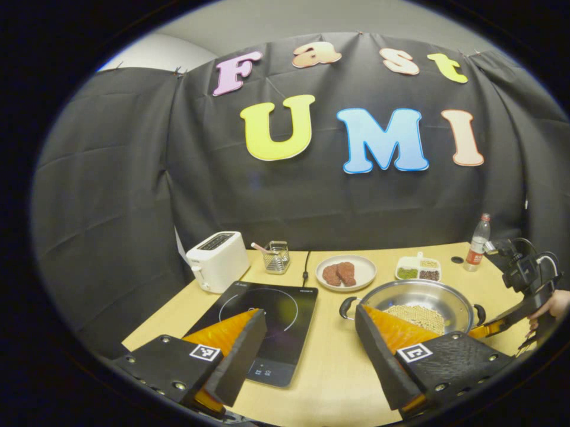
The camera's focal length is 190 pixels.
What's the distance from my viewpoint to the spot at (320, 98)?
(A) 68.5 centimeters
(B) 48.2 centimeters
(C) 33.9 centimeters
(D) 97.3 centimeters
=> (A)
From the camera, how far is the spot at (462, 152)?
(A) 92.6 centimeters
(B) 55.5 centimeters
=> (B)
From the camera, how far is the spot at (462, 298)?
(A) 46.3 centimeters
(B) 26.0 centimeters
=> (B)
Find the distance between the spot at (209, 335) and the camera.
(A) 9.9 centimeters
(B) 17.1 centimeters
=> (A)
What is the distance between the camera and the spot at (365, 254)?
(A) 117.4 centimeters
(B) 76.1 centimeters
=> (B)
What's the depth of the spot at (358, 204) in this frame?
(A) 76.6 centimeters
(B) 154.2 centimeters
(C) 310.5 centimeters
(D) 38.1 centimeters
=> (A)
How far is the spot at (456, 147) from me, looking through this camera?
(A) 99.9 centimeters
(B) 56.1 centimeters
=> (B)
